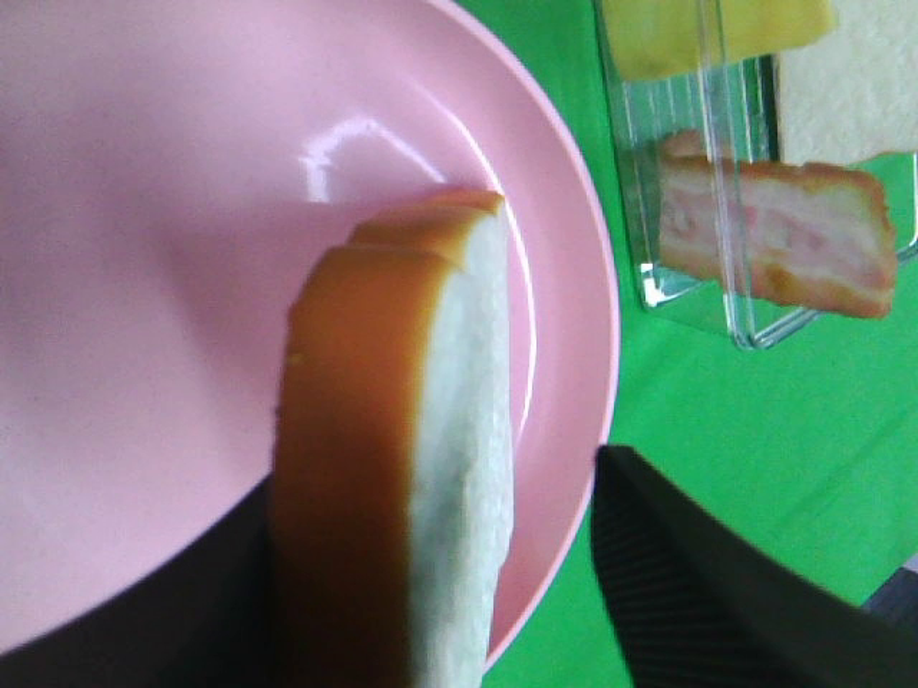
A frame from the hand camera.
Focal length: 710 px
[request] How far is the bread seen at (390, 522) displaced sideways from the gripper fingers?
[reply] left by 0.7 cm
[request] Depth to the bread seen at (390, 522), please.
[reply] 7.3 cm
